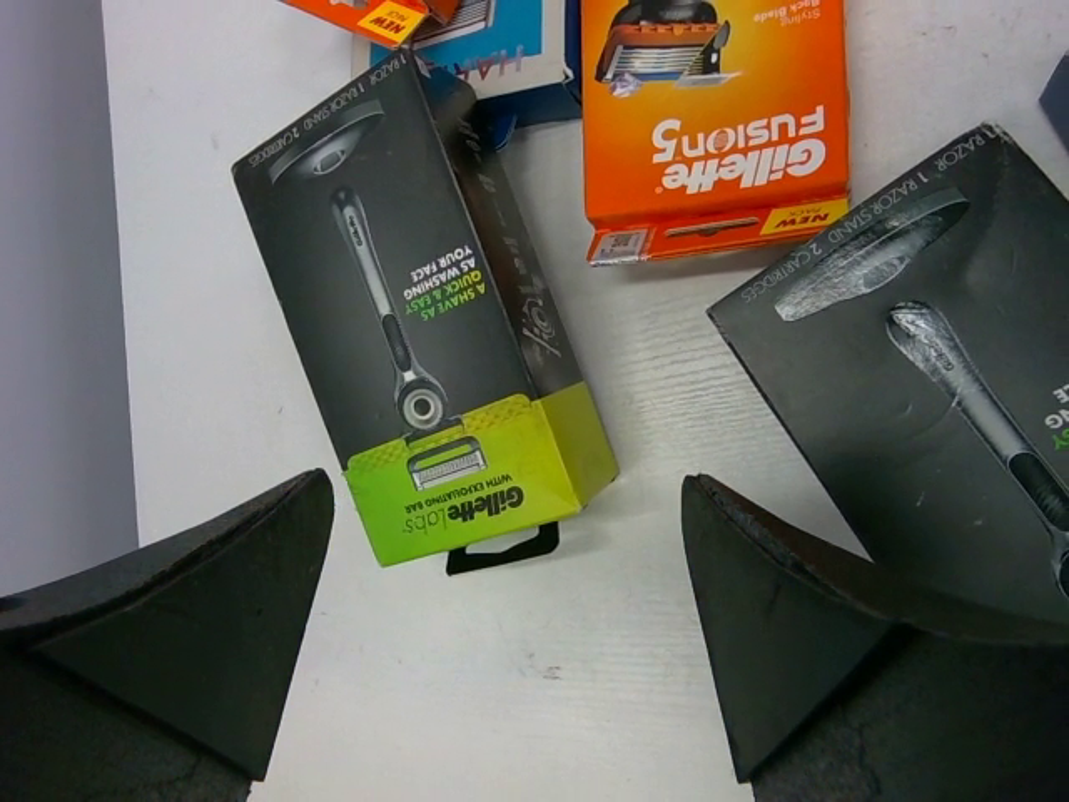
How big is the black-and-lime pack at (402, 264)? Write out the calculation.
Physical span: about 17.8 cm
Endpoints: (336, 93), (505, 531)
Apparent span = sqrt((505 - 336)^2 + (531 - 93)^2) = 469 px
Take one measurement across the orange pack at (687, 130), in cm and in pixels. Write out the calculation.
Physical span: about 9.9 cm
Endpoints: (585, 132), (847, 127)
Apparent span = sqrt((847 - 585)^2 + (132 - 127)^2) = 262 px
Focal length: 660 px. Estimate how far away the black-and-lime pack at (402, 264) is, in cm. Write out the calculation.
Distance from the camera = focal length * physical span / apparent span = 660 * 17.8 / 469 = 25.0 cm
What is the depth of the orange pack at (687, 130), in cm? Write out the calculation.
Distance from the camera = focal length * physical span / apparent span = 660 * 9.9 / 262 = 24.9 cm
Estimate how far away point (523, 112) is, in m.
0.292
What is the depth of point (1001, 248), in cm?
18.4
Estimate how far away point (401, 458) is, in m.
0.262
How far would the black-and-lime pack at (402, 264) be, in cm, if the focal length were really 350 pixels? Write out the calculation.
Distance from the camera = focal length * physical span / apparent span = 350 * 17.8 / 469 = 13.3 cm
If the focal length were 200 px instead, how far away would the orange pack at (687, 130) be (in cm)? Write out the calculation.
Distance from the camera = focal length * physical span / apparent span = 200 * 9.9 / 262 = 7.6 cm
